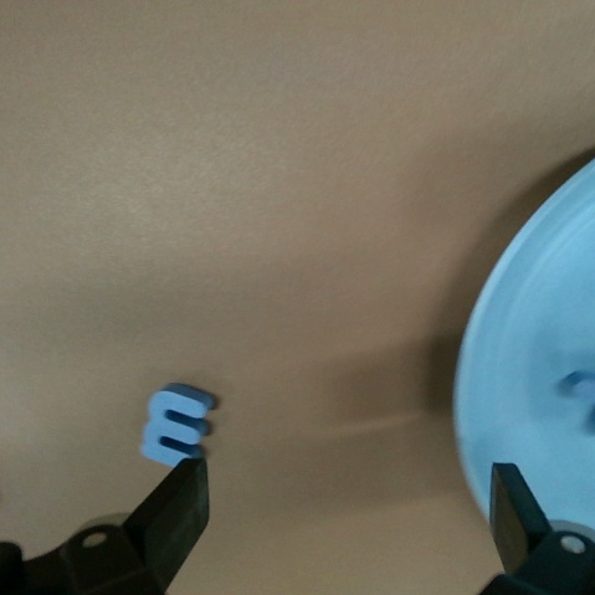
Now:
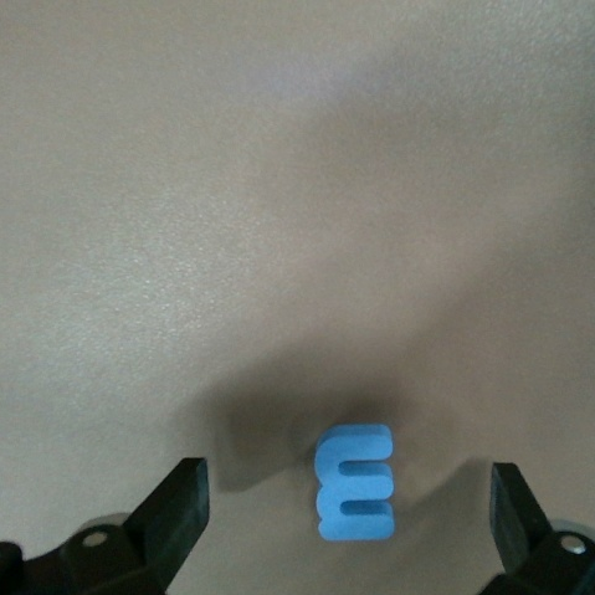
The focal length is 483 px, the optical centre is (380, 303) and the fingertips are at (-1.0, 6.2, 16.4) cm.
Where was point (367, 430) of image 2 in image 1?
[191, 394]
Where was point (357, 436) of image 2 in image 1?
[183, 396]
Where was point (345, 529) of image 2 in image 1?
[157, 454]
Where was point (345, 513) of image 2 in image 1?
[161, 444]
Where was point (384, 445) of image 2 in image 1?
[199, 409]
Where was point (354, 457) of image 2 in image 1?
[176, 409]
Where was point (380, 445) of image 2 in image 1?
[196, 408]
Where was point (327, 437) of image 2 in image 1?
[164, 390]
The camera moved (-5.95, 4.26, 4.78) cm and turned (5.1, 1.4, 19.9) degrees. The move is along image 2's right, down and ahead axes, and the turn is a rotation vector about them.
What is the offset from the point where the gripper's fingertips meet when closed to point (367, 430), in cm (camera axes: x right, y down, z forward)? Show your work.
Same point in image 1: (191, 394)
Lens distortion: small
Without the rotation = (191, 394) rotated by (-5.1, -1.4, -19.9) degrees = (224, 503)
Shift in x = 224 - 367 = -143 px
Pixels from centre = 224 - 380 = -156 px
Depth = (focal length * move right - pixels from centre * move ahead) / shift = (483 * (-5.95) - (-156) * 4.78) / (-143) = (-2873.85 - (-745.68)) / (-143) = -2128.17 / (-143) = 14.9 cm
Right of the camera = (x - centre x) * depth / focal length = (367 - 380) * 14.9 / 483 = -0.4 cm
Down from the camera = (y - centre y) * depth / focal length = (430 - 303) * 14.9 / 483 = 3.9 cm
From the fingertips = (right, down, depth) - fingertips = (-0.4, 3.9, 14.9) - (-1.0, 6.2, 16.4) = (0.6, -2.3, -1.5) cm
Between the fingers? no
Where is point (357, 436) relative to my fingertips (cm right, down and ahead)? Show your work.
Same point in image 1: (183, 396)
Lens distortion: small
Without the rotation = (183, 396) rotated by (-5.1, -1.4, -19.9) degrees = (216, 508)
Shift in x = 216 - 357 = -141 px
Pixels from centre = 216 - 380 = -164 px
Depth = (focal length * move right - pixels from centre * move ahead) / shift = (483 * (-5.95) - (-164) * 4.78) / (-141) = (-2873.85 - (-783.92)) / (-141) = -2089.93 / (-141) = 14.8 cm
Right of the camera = (x - centre x) * depth / focal length = (357 - 380) * 14.8 / 483 = -0.7 cm
Down from the camera = (y - centre y) * depth / focal length = (436 - 303) * 14.8 / 483 = 4.1 cm
From the fingertips = (right, down, depth) - fingertips = (-0.7, 4.1, 14.8) - (-1.0, 6.2, 16.4) = (0.3, -2.1, -1.6) cm
Between the fingers? no
